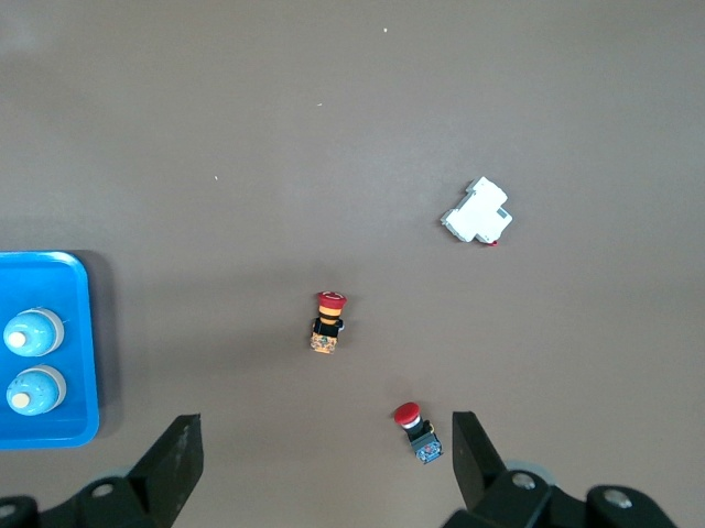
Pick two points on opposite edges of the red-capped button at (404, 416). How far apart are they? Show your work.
Real size ~ 3.8 cm
Opposite edges: (397, 423), (417, 404)
Apparent size = sqrt((417 - 397)**2 + (423 - 404)**2) = 28 px
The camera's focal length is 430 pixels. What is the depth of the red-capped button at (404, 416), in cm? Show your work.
Depth = focal length * real size / apparent size = 430 * 3.8 / 28 = 58.4 cm
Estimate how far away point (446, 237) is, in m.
0.580
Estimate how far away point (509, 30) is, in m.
0.553
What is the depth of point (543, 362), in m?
0.603
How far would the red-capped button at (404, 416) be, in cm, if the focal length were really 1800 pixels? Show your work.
Depth = focal length * real size / apparent size = 1800 * 3.8 / 28 = 244.3 cm
